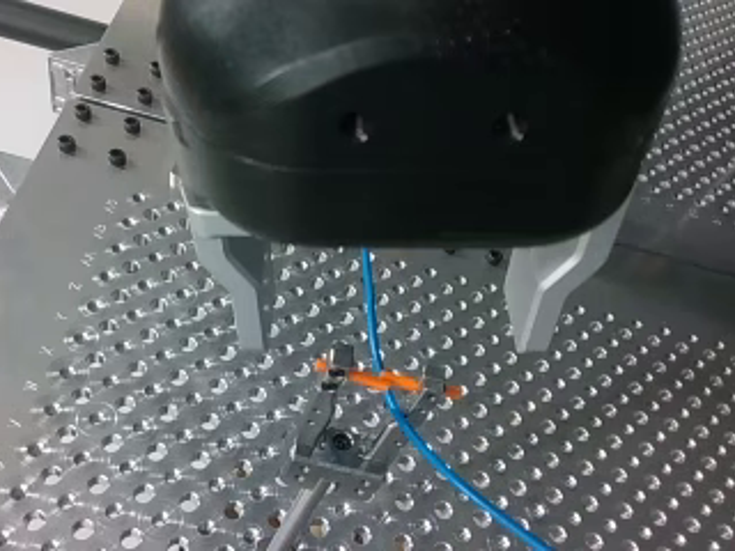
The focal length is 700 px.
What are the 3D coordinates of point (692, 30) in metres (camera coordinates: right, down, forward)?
(0.334, -0.252, 0.741)

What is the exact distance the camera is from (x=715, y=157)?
607 millimetres

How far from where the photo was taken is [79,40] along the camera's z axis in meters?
0.525

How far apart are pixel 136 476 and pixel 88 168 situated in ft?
0.630

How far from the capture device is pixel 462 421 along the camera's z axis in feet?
1.234

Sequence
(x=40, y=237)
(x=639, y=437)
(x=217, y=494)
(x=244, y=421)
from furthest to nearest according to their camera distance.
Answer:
1. (x=639, y=437)
2. (x=40, y=237)
3. (x=244, y=421)
4. (x=217, y=494)

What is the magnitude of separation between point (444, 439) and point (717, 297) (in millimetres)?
250

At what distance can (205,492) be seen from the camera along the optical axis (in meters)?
0.311

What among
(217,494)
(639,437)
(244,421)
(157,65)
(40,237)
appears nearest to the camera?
(217,494)

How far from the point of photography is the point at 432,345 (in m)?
0.399

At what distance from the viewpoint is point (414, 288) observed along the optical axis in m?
0.422

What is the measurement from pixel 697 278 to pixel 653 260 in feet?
0.111

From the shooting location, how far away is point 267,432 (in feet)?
1.104

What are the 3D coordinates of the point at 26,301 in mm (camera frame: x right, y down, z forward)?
(-170, 13, 344)

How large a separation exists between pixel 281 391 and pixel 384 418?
55 mm

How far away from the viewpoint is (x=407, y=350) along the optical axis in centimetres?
39.2

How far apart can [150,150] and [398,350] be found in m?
0.197

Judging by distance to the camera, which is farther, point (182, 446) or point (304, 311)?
point (304, 311)

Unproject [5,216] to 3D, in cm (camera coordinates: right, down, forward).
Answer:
(-19.4, -3.1, 37.0)

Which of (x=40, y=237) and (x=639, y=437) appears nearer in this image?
(x=40, y=237)

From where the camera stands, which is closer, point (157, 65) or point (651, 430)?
point (651, 430)

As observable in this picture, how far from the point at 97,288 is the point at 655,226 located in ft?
1.289

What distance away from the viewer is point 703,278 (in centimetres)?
50.4
